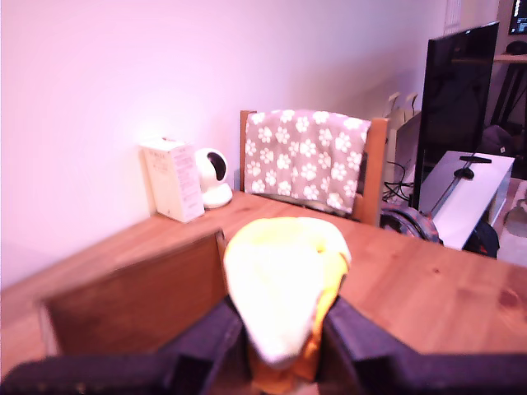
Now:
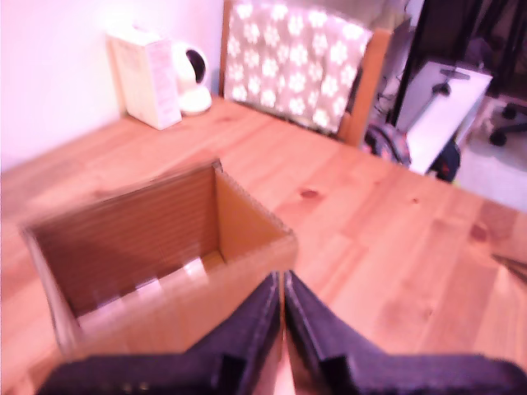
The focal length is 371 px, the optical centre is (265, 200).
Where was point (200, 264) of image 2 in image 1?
hidden
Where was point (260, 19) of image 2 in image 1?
[271, 122]
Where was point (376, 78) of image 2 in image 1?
[381, 160]
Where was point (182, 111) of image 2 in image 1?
[205, 205]
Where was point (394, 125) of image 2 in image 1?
[416, 208]
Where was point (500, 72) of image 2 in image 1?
[524, 154]
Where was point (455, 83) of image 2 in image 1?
[477, 167]
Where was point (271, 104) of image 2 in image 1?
[287, 193]
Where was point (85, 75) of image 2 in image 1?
[120, 180]
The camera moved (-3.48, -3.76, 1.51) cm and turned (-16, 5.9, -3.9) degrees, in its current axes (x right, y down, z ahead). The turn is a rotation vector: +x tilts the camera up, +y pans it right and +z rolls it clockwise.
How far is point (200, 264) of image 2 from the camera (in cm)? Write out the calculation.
Same point in image 1: hidden, so can't triangulate
Depth ≈ 36.2 cm
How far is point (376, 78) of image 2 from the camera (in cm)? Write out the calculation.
Same point in image 1: (381, 160)
Lens distortion: small
Without the rotation = (381, 160) rotated by (16, -5.9, 3.9) degrees = (353, 59)
Parallax in x = 353 - 376 = -23 px
Pixels from centre = 353 - 265 = 88 px
Depth = (focal length * move right - pixels from centre * move ahead) / parallax = (371 * (-3.48) - 88 * 1.51) / (-23) = (-1291.08 - 132.88) / (-23) = -1423.96 / (-23) = 61.9 cm
